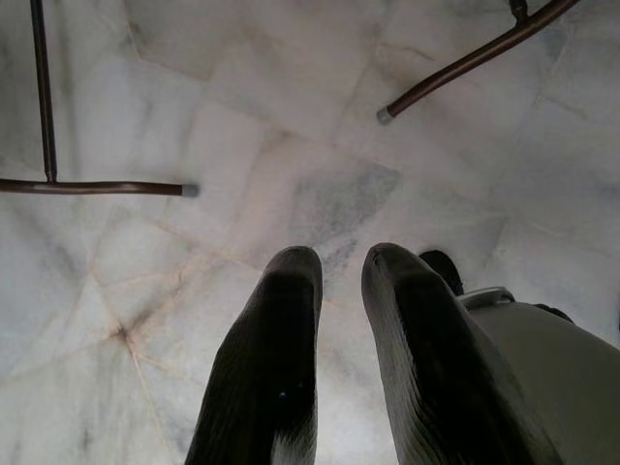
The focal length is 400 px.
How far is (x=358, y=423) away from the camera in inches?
25.43

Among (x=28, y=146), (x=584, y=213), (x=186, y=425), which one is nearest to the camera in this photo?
(x=584, y=213)

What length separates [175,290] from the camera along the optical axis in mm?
751

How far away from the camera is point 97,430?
0.767m

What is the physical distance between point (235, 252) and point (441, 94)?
45.5cm

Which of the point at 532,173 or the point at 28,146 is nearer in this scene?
the point at 532,173

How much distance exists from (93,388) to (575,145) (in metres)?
0.975

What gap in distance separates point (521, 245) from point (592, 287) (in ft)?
0.382

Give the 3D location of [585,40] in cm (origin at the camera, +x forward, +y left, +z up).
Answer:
(63.6, -44.1, 31.1)

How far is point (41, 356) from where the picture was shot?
817mm

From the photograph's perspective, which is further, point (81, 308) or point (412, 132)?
point (81, 308)

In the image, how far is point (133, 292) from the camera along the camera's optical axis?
774mm

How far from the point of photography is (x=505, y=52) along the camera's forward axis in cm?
66.0

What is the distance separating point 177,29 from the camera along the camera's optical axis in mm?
838

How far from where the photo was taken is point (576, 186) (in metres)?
0.617

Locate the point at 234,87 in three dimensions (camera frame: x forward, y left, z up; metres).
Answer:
(0.774, 0.153, 0.284)

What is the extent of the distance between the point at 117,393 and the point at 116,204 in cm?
37.3

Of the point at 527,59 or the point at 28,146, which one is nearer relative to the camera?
the point at 527,59

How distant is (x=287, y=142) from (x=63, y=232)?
52.0 cm

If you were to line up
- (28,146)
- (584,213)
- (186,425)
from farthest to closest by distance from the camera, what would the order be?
(28,146), (186,425), (584,213)

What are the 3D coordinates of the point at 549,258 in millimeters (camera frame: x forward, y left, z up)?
(615, -370, -41)

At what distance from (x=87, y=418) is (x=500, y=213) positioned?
0.857 m

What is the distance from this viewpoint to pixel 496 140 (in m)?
0.648
